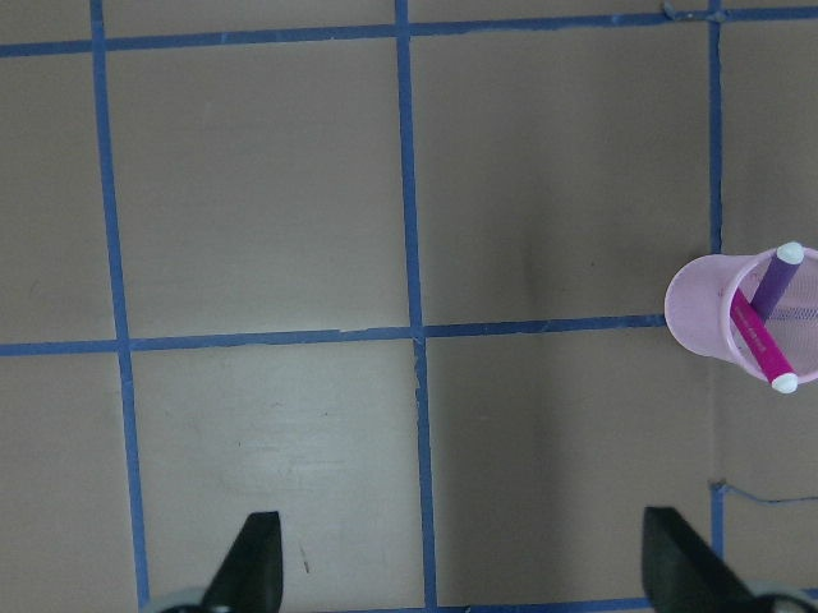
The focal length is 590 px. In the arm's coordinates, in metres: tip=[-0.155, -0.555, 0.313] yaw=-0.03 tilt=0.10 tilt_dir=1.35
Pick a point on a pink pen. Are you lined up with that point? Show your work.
Pink pen: pixel (773, 364)
Spot straight below the gripper: (424, 372)
Gap right in the picture ≈ 0.222 m
Gap up in the picture ≈ 0.014 m
Picture right, in the arm's axes = (cos(yaw), sin(yaw)) = (cos(-0.03), sin(-0.03)) = (1.000, -0.030)
Picture up, in the arm's axes = (-sin(yaw), cos(yaw)) = (0.030, 1.000)
Move = gap right * picture right + gap up * picture up = 0.222 * (1.000, -0.030) + 0.014 * (0.030, 1.000) = (0.222, 0.007) m
New position = tip + move = (-0.155, -0.555) + (0.222, 0.007) = (0.067, -0.548) m
Length of the move = sqrt(0.222^2 + 0.007^2) = 0.222 m
Lined up (within 0.02 m)? 0.222 >= 0.02, so no
